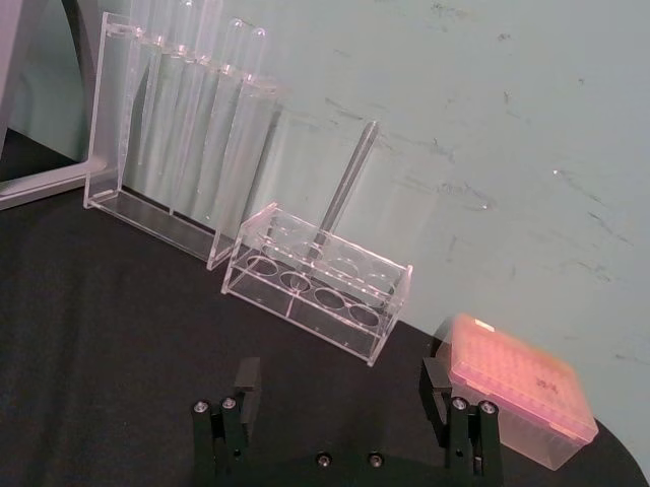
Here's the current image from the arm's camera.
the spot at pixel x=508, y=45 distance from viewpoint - 32 cm
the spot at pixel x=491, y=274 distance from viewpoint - 39 cm
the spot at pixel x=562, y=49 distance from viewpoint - 31 cm
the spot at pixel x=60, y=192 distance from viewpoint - 41 cm
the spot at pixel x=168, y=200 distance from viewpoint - 47 cm
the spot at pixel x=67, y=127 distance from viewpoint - 48 cm
